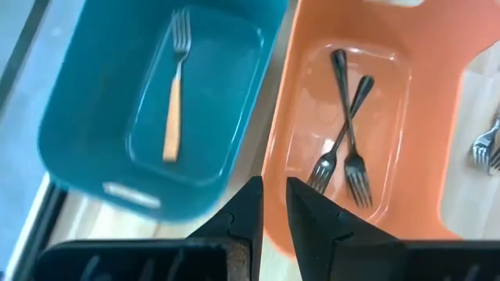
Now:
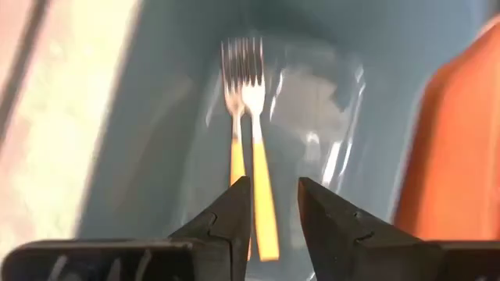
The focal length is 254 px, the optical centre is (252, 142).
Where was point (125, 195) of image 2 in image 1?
[88, 92]
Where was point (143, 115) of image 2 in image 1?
[103, 43]
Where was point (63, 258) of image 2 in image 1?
on the gripper
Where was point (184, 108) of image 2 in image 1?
[137, 51]
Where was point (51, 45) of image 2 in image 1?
[54, 30]
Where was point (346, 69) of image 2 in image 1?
[254, 34]
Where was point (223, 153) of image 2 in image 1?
[165, 88]
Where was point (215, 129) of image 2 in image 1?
[161, 71]
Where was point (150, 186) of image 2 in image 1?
[108, 95]
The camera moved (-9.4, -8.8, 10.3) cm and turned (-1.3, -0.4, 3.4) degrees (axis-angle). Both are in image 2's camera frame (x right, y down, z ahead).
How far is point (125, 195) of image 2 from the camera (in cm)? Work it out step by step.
Match in image 1: (88, 92)
Lens distortion: small
Without the rotation = (88, 92) rotated by (1.3, 0.4, -3.4) degrees = (87, 96)
Disparity in y = 96 - 195 = -99 px
Pixels from centre = 96 - 142 = -46 px
Depth = (focal length * move down - pixels from centre * move ahead) / disparity = (254 * (-8.8) - (-46) * 10.3) / (-99) = (-2235.2 - (-473.8)) / (-99) = -1761.4 / (-99) = 17.8 cm
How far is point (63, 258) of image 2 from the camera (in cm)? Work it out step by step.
Match in image 1: it moves with the camera, so can't triangulate
Depth: about 3.5 cm
